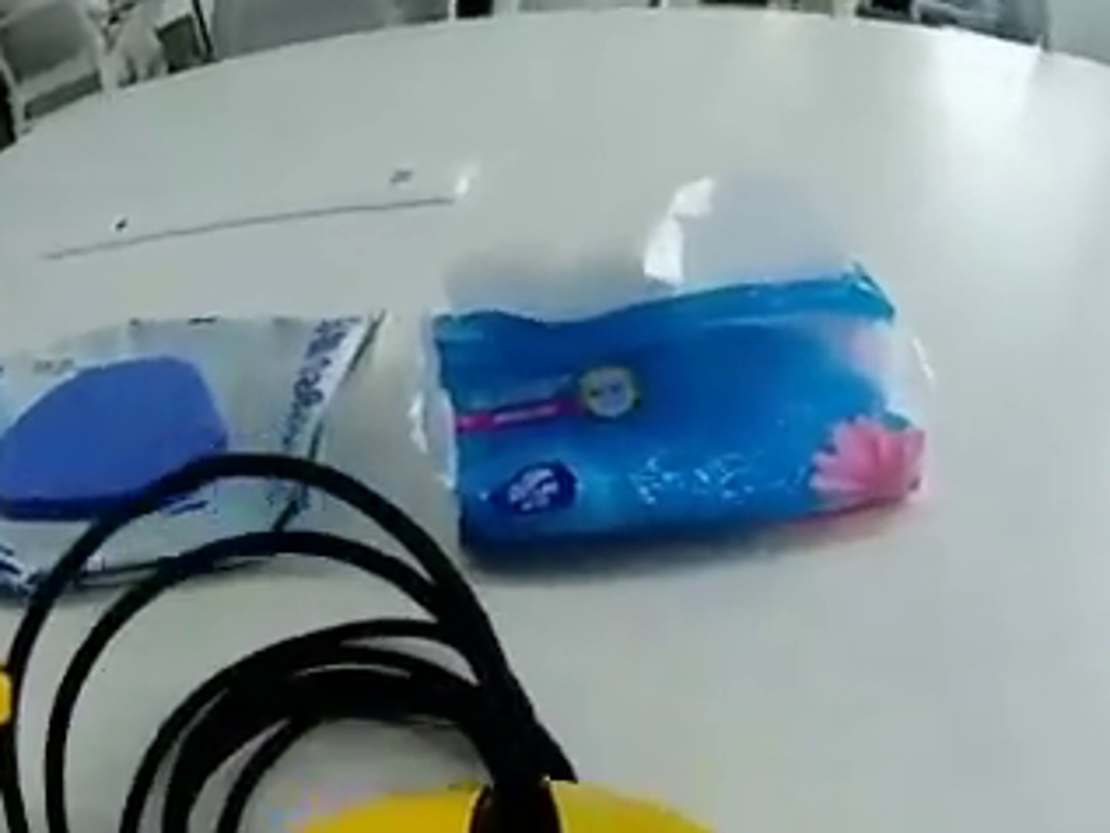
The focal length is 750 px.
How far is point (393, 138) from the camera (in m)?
0.469
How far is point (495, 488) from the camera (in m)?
0.195
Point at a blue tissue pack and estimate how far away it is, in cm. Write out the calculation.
Pixel: (667, 411)
Endpoints: (663, 292), (692, 538)
Size in the image = sqrt((692 - 663)**2 + (538 - 292)**2) = 248 px
Physical size ~ 6.8 cm
Depth = focal length * physical size / size in the image = 750 * 6.8 / 248 = 20.6 cm
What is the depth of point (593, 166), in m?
0.392
